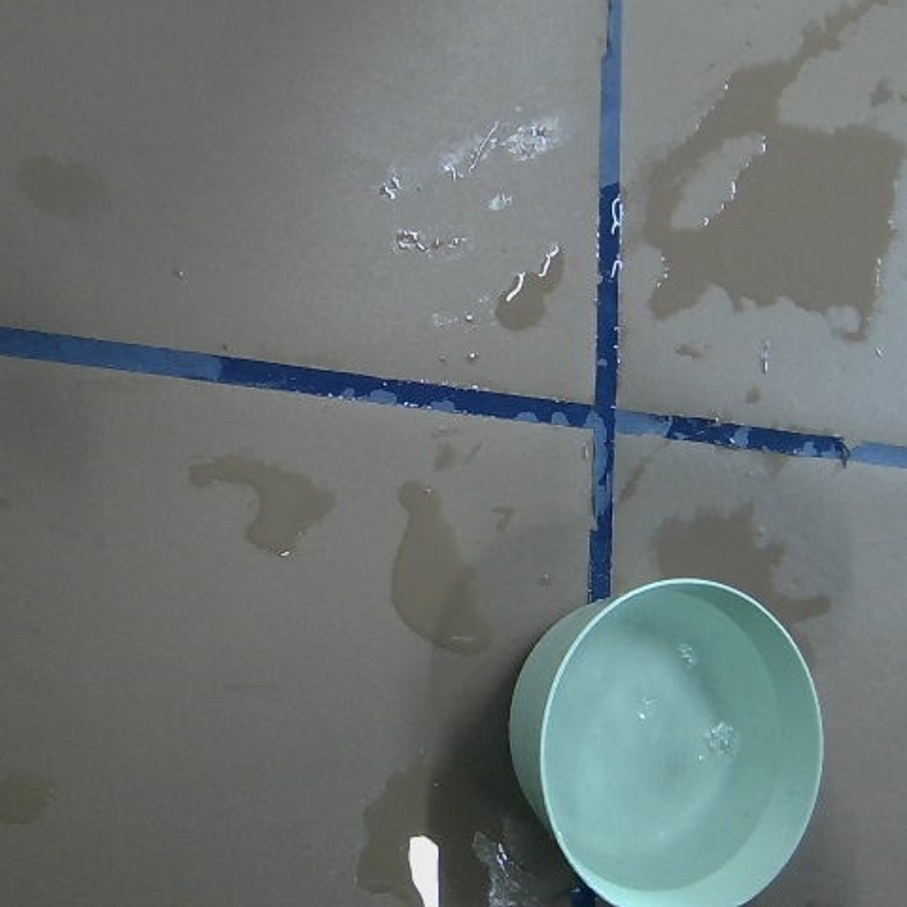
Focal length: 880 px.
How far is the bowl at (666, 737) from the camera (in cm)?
34.0
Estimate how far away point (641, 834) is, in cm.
34.1
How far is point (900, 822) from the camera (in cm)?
39.0
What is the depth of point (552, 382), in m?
0.359
